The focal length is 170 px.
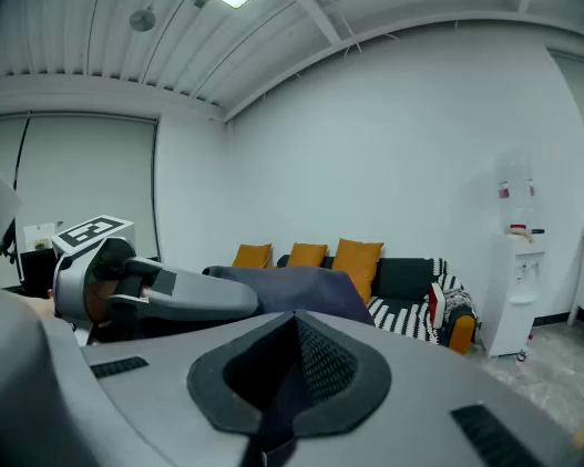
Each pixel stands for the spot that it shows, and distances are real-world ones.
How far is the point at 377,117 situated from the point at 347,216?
0.93 m

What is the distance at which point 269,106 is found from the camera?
186.9cm

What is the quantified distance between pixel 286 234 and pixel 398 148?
4.551ft

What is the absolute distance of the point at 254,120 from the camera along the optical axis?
206.0cm

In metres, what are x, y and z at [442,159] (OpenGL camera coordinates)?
(1.131, 0.550, -0.932)

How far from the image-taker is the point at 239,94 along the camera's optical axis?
190.4 cm

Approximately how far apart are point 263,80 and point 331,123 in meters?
1.19

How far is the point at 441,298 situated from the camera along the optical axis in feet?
2.19

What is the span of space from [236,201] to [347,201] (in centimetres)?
165.1

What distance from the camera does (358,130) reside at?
1.29 m

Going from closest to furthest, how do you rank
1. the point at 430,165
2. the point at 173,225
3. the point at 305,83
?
the point at 430,165 → the point at 305,83 → the point at 173,225

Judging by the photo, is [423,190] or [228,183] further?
[228,183]

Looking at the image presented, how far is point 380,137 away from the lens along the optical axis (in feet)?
3.91

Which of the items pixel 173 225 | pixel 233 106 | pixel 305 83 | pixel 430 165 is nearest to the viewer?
pixel 430 165

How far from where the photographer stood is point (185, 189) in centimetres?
193.7

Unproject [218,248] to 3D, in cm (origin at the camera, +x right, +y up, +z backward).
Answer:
(-104.3, -21.6, -228.1)

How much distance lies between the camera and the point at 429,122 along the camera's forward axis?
931mm

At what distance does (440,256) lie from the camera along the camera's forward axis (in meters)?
1.02

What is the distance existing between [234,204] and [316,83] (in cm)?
193.8

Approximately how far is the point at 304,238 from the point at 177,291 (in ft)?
5.47

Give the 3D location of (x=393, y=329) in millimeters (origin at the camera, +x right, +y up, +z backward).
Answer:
(562, -537, -772)

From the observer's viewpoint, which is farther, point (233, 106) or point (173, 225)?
point (233, 106)
